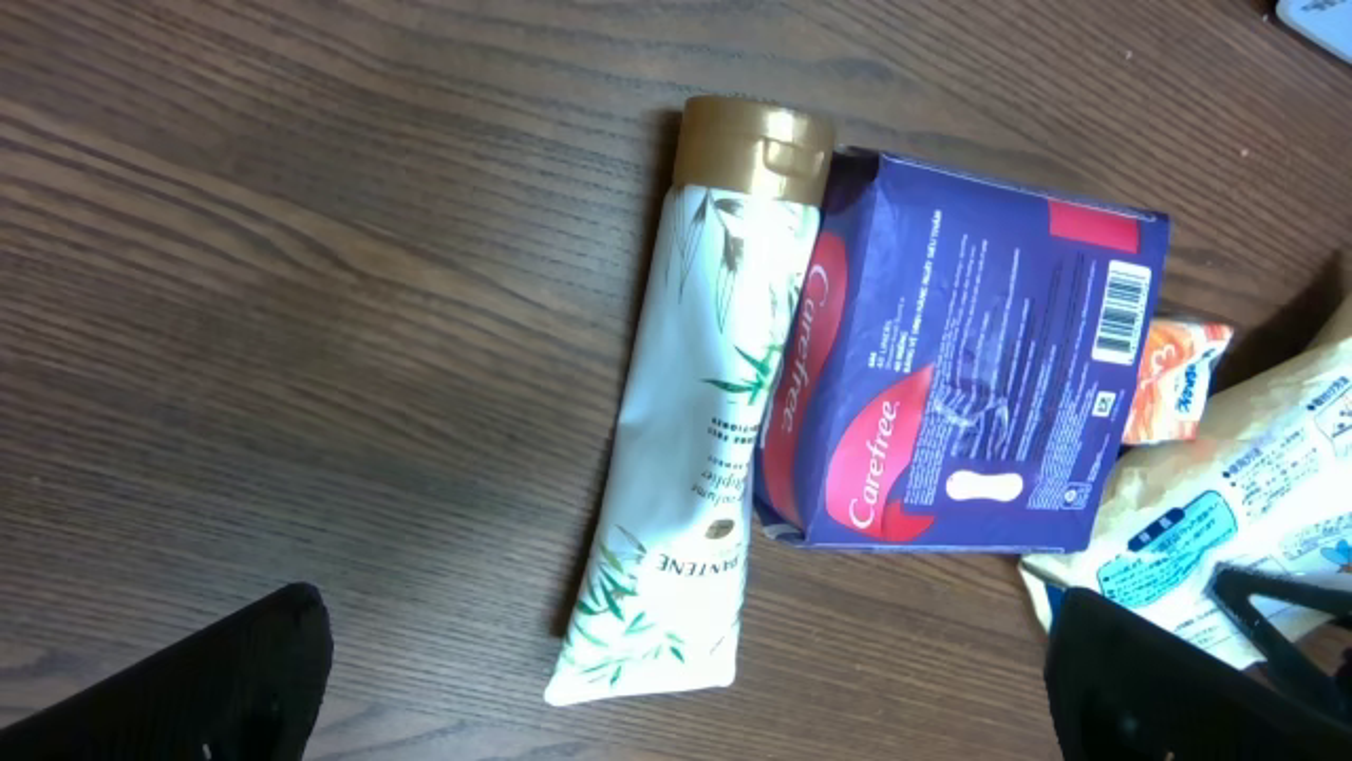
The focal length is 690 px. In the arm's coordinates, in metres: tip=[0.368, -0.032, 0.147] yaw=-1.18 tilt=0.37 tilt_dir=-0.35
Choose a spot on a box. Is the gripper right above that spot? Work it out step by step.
Box: pixel (945, 419)
Spot straight below the gripper: (567, 399)
Gap right in the image ~ 0.111 m
Gap up in the image ~ 0.001 m
Image right, in the arm's axes = (cos(yaw), sin(yaw)) = (cos(-1.18), sin(-1.18)) = (0.381, -0.925)
Image up, in the arm's axes = (-sin(yaw), cos(yaw)) = (0.925, 0.381)
Move = gap right * image right + gap up * image up = 0.111 * (0.381, -0.925) + 0.001 * (0.925, 0.381) = (0.043, -0.102) m
New position = tip + move = (0.368, -0.032) + (0.043, -0.102) = (0.411, -0.134) m
Distance to move = sqrt(0.043**2 + (-0.102)**2) = 0.111 m
Lined up (within 0.02 m)? 0.111 >= 0.02, so no
